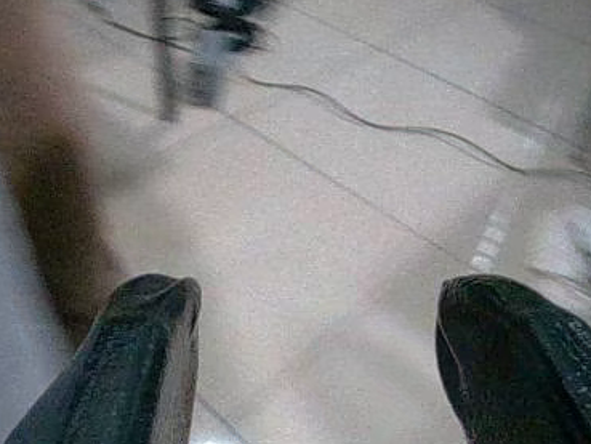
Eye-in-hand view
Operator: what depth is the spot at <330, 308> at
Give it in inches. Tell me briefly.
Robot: 40.1 inches or so.
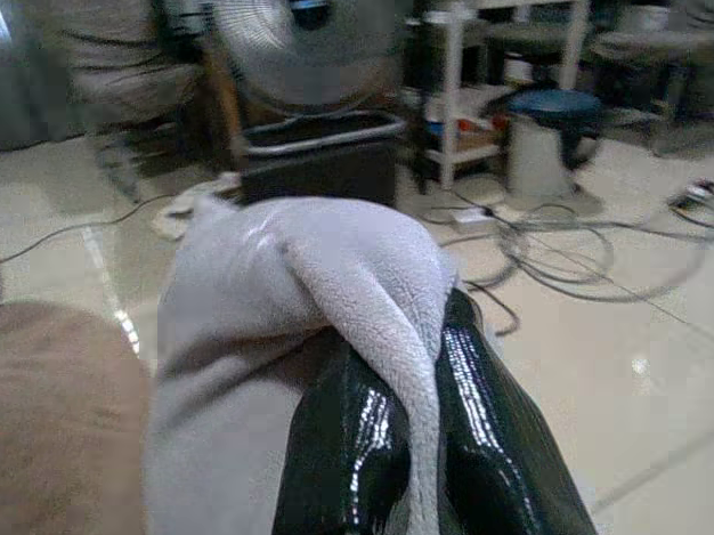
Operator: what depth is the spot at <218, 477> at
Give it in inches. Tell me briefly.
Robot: 4.2 inches or so.
